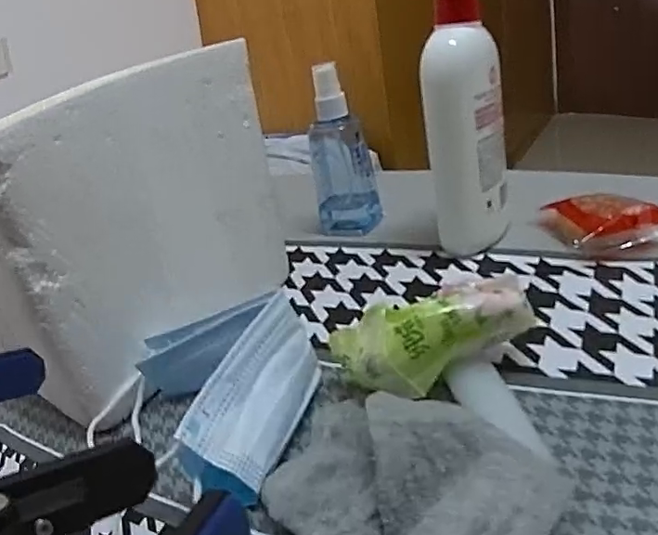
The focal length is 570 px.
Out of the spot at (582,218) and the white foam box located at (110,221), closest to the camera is the white foam box located at (110,221).
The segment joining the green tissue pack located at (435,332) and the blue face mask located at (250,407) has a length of 8.3 centimetres.
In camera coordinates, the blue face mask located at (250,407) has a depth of 23.1 centimetres.
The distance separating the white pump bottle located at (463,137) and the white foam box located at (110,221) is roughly 20.1 centimetres.
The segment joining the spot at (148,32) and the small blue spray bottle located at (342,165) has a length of 130.6 centimetres.
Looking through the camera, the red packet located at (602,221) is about 31.7 centimetres away.
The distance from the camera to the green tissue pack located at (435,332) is 22.6 centimetres.
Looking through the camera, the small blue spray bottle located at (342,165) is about 40.9 centimetres away.
